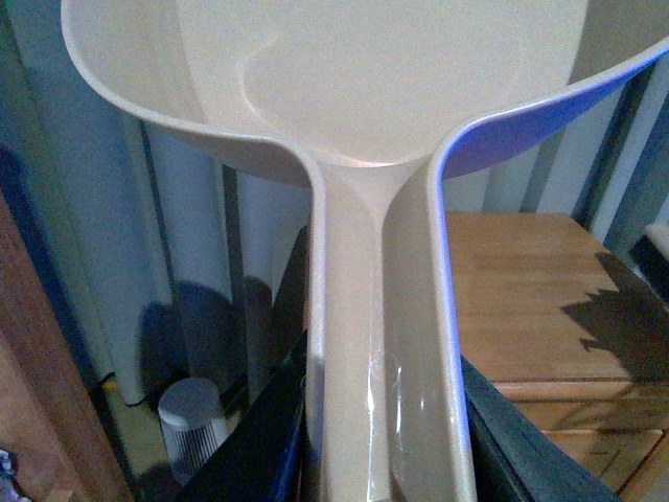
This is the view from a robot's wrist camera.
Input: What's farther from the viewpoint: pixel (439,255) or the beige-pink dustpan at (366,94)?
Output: My answer is the beige-pink dustpan at (366,94).
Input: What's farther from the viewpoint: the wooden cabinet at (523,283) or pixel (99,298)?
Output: My answer is pixel (99,298).
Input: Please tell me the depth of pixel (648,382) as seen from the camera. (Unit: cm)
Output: Around 46 cm.
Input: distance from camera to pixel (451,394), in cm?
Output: Somewhere near 7 cm.
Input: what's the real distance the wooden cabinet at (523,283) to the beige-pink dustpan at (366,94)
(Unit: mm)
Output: Best guess: 516 mm.
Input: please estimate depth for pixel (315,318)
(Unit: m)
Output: The depth is 0.08 m.
